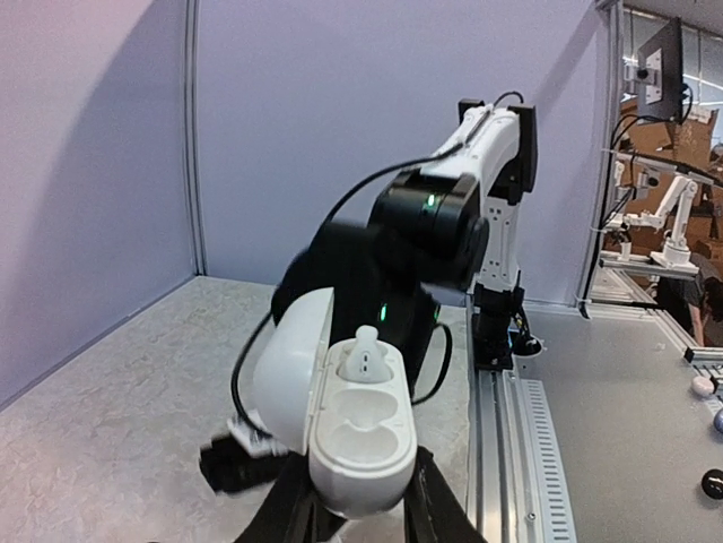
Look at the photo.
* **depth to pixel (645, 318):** 776 millimeters
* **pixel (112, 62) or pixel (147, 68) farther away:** pixel (147, 68)
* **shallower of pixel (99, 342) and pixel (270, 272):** pixel (99, 342)
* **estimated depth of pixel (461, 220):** 246 millimeters
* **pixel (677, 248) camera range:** 1036 millimeters
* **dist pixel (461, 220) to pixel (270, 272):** 825 millimeters
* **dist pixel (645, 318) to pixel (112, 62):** 1375 millimeters
